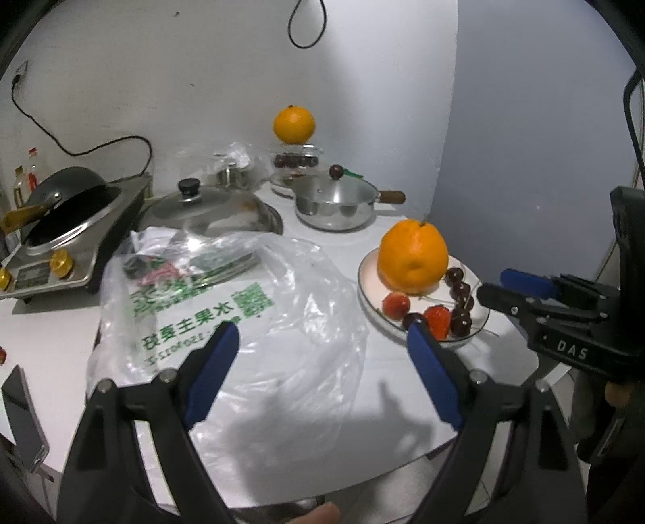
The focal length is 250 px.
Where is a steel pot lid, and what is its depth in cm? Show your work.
Pixel: (323, 188)
Endpoints: (292, 181), (376, 188)
Size in the image = sqrt((376 - 292)**2 + (188 - 181)**2) = 84 px
True size ~ 16.7 cm
Depth = focal length * true size / size in the image = 250 * 16.7 / 84 = 49.7 cm
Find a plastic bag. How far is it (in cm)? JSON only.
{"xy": [281, 406], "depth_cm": 19.4}
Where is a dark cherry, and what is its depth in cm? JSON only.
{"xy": [455, 273], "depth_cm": 31.9}
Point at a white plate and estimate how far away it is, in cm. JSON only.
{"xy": [373, 290], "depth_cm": 31.2}
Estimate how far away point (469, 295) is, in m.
0.279
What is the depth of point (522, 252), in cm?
38.2
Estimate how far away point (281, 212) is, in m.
0.505
